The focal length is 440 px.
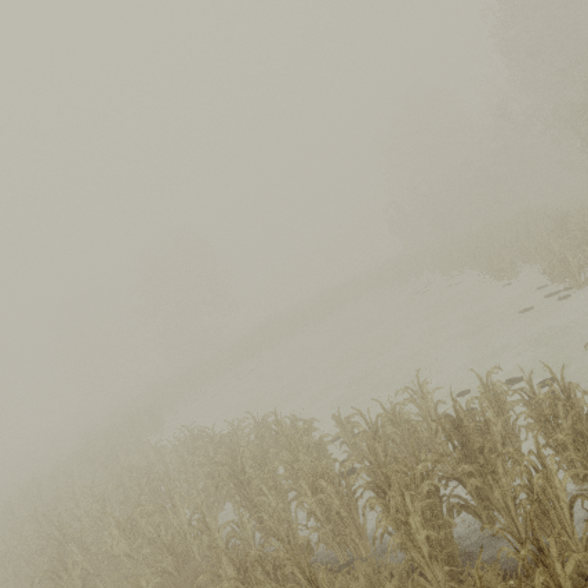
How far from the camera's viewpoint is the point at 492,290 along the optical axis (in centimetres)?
2017

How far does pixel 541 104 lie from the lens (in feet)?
86.3

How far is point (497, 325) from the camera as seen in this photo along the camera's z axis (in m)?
15.9

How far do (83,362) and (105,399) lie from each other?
6.39 meters

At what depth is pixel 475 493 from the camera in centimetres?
666

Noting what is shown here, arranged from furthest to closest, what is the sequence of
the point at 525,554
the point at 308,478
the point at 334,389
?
the point at 334,389 → the point at 308,478 → the point at 525,554

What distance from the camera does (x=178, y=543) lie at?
370 inches

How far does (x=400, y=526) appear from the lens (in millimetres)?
5968

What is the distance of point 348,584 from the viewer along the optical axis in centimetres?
639

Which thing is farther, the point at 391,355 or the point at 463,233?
the point at 463,233

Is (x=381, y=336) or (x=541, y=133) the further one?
(x=541, y=133)

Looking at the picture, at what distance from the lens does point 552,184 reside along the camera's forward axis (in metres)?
34.0

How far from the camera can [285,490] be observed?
30.0ft

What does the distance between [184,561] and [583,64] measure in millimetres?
25948

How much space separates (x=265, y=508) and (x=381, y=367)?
1064 cm

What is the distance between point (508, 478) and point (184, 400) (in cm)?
2839

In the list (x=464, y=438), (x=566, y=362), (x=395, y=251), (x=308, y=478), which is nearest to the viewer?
(x=464, y=438)

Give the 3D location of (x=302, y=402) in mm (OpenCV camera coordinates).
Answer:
(513, 4615, 19311)
